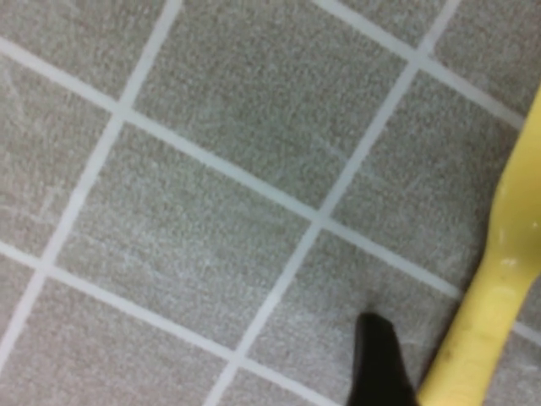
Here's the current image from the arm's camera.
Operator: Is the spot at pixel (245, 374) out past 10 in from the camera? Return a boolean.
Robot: false
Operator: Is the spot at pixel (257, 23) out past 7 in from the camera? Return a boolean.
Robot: false
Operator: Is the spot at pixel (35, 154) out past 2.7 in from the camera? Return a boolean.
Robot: true
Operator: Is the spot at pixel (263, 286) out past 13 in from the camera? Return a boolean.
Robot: false
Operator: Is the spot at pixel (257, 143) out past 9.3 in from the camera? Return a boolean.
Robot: false
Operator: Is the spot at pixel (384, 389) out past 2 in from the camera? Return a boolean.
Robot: true
